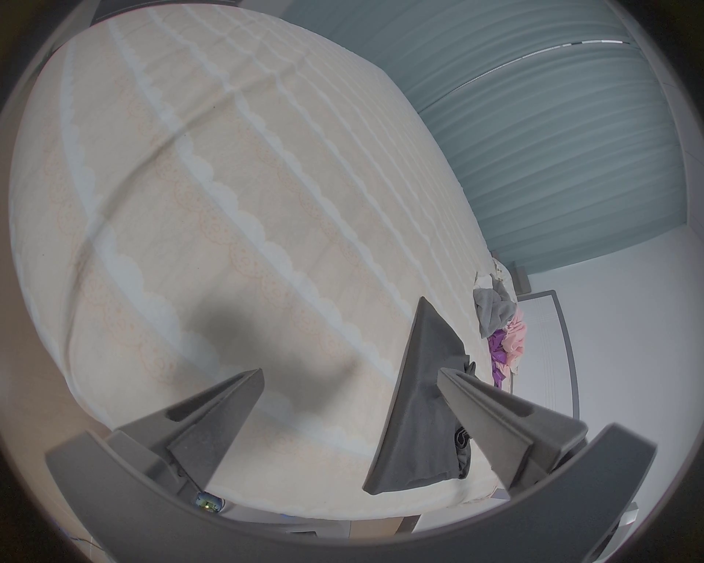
> how far away is the surface at (406,149) from the surface at (239,227)
[centimeters] Answer in a sentence.
The distance from the surface at (239,227) to the surface at (406,149) is 45.1 cm.
> Can you tell me whether the surface at (406,149) or the surface at (505,301) is closer to the camera? Answer in a sentence.
Of the surface at (406,149) and the surface at (505,301), nearest the camera position is the surface at (406,149).
> How far does the surface at (199,279) lie from the point of view of this shot? [centimeters] Answer in a sentence.
The camera is separated from the surface at (199,279) by 9.0 cm.
